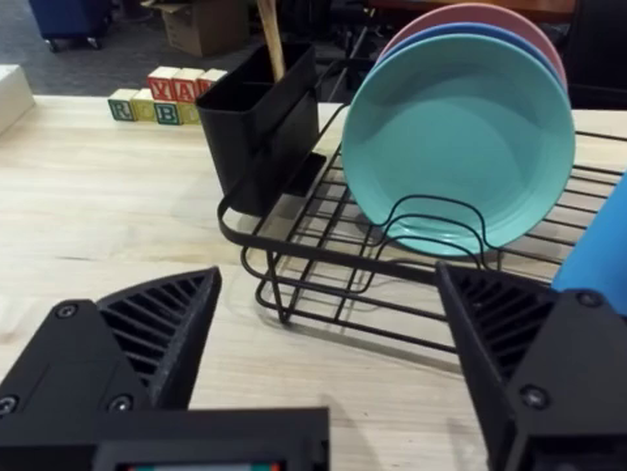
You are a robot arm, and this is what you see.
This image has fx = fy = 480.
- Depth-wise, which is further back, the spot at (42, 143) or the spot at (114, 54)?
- The spot at (114, 54)
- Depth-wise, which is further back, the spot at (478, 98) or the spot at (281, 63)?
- The spot at (281, 63)
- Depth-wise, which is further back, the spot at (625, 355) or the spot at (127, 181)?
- The spot at (127, 181)
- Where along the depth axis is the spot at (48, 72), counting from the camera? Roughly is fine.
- 302 centimeters
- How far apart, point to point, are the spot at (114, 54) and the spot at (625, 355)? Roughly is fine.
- 368 centimeters
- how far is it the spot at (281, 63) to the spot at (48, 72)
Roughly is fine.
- 318 centimeters
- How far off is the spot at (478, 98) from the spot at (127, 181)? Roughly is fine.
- 36 centimeters
